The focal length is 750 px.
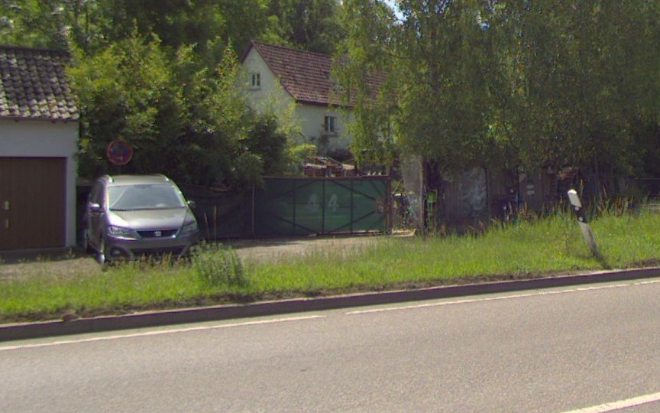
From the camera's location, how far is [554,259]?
9727 mm

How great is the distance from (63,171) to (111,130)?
1413 millimetres

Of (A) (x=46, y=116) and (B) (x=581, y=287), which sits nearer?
(B) (x=581, y=287)

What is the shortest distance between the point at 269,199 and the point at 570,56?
923 cm

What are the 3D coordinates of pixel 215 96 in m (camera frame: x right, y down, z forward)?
(-2.92, -2.78, 20.36)

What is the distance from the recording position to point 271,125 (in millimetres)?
21797

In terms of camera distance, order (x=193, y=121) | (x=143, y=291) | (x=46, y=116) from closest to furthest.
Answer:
(x=143, y=291) → (x=46, y=116) → (x=193, y=121)

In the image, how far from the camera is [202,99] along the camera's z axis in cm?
2218

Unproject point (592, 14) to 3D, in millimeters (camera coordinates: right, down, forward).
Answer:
(8967, -6300, 24498)

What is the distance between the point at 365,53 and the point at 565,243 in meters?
11.8

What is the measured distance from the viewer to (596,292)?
8.45 metres

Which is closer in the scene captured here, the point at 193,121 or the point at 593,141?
the point at 193,121

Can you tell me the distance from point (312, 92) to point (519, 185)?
24.6 m

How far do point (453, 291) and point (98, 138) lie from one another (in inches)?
503

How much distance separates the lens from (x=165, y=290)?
7.79 metres

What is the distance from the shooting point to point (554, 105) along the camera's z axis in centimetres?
2138

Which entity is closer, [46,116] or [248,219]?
[46,116]

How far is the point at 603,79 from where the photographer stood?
19.9m

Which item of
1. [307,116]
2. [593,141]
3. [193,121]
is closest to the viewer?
[193,121]

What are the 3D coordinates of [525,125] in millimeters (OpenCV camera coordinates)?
(5525, -2216, 20726)

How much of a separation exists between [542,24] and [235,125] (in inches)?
346

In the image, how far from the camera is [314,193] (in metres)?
21.6

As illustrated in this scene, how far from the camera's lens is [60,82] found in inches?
797
